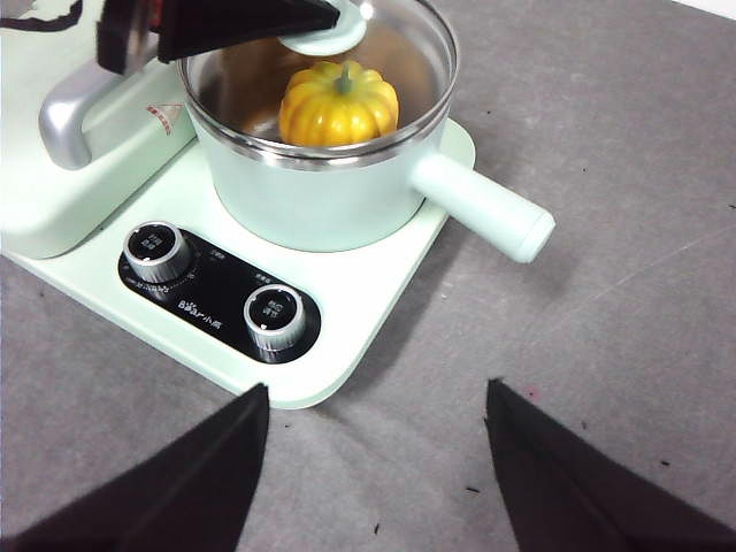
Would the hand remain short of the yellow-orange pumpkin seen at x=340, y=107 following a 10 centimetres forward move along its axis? Yes.
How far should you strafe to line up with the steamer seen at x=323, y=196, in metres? 0.030 metres left.
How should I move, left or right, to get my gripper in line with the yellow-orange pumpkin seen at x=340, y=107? Confirmed: left.
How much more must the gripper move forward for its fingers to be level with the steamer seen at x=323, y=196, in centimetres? 17.6 centimetres along the approach axis.
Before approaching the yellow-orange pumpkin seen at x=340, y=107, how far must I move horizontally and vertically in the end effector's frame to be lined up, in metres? Move 0.023 metres left and 0.051 metres up.
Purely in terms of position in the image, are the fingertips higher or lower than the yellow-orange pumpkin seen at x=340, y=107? In the image, the fingertips appear lower than the yellow-orange pumpkin seen at x=340, y=107.
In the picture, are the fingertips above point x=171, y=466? Yes.
